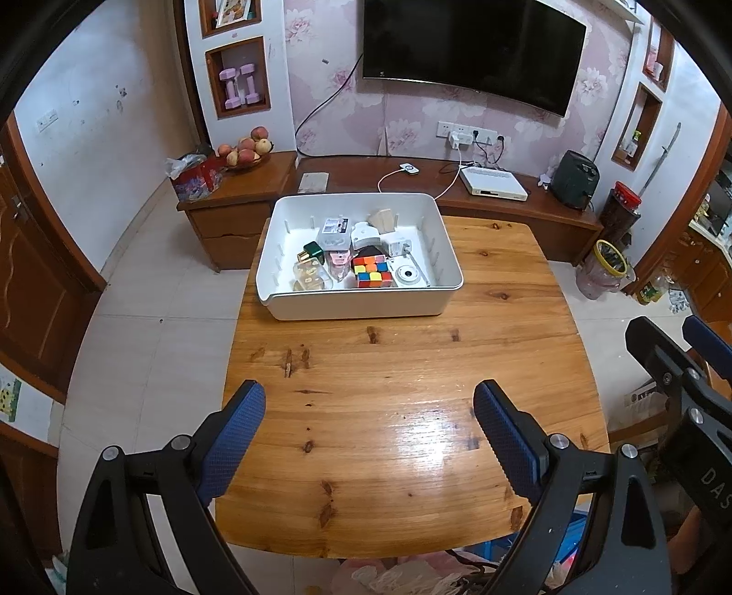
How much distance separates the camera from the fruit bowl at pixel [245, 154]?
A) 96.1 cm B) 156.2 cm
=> A) 96.1 cm
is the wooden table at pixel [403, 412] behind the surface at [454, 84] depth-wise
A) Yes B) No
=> B) No
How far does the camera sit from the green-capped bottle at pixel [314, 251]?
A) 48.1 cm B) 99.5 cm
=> A) 48.1 cm
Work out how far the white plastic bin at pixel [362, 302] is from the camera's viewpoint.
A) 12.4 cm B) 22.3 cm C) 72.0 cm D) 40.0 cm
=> D) 40.0 cm
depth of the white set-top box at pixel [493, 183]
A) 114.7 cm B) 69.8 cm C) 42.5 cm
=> A) 114.7 cm
